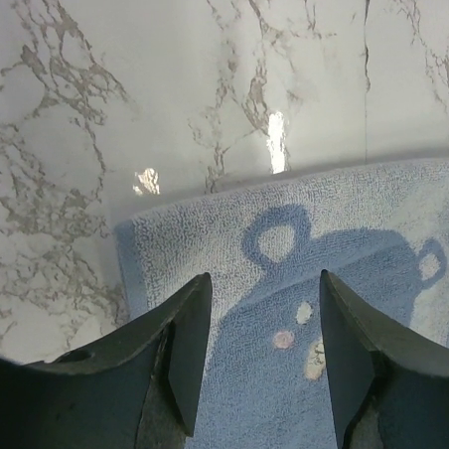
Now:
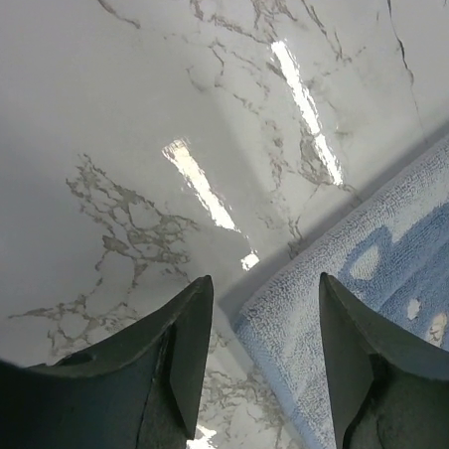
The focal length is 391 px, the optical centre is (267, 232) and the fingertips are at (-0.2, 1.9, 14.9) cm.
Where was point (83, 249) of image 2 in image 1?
out of view
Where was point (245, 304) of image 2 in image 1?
[138, 212]
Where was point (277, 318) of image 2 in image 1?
[163, 239]
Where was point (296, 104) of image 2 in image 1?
[260, 43]
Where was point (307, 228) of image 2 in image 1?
[231, 165]
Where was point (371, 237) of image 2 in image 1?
[286, 210]
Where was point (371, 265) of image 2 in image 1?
[282, 248]
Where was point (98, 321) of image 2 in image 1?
out of view
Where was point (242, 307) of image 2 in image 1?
[134, 214]
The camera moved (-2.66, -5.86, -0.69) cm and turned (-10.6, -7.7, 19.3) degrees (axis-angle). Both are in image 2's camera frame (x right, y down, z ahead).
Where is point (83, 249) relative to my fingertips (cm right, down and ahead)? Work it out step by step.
Match in image 1: out of view, so can't triangulate
Estimated depth ~ 13.1 cm
Right of the camera = (x - centre x) * depth / focal length = (83 - 267) * 13.1 / 391 = -6.2 cm
Down from the camera = (y - centre y) * depth / focal length = (249 - 232) * 13.1 / 391 = 0.6 cm
From the fingertips = (right, down, depth) - fingertips = (-6.2, 0.6, 13.1) - (-0.2, 1.9, 14.9) = (-6.0, -1.3, -1.8) cm
Between the fingers? no
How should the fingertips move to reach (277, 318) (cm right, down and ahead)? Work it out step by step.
Match in image 1: (163, 239)
Lens distortion: small
Corrected for the turn = (163, 239) rotated by (10.6, 7.7, -19.3) degrees = (212, 193)
Parallax in y = 193 - 318 = -125 px
Pixels from centre = 193 - 232 = -39 px
Depth = (focal length * move down - pixels from centre * move ahead) / parallax = (391 * (-5.86) - (-39) * (-0.69)) / (-125) = (-2291.26 - 26.91) / (-125) = -2318.17 / (-125) = 18.5 cm
Right of the camera = (x - centre x) * depth / focal length = (277 - 267) * 18.5 / 391 = 0.5 cm
Down from the camera = (y - centre y) * depth / focal length = (318 - 232) * 18.5 / 391 = 4.1 cm
From the fingertips = (right, down, depth) - fingertips = (0.5, 4.1, 18.5) - (-0.2, 1.9, 14.9) = (0.7, 2.2, 3.6) cm
Between the fingers? no
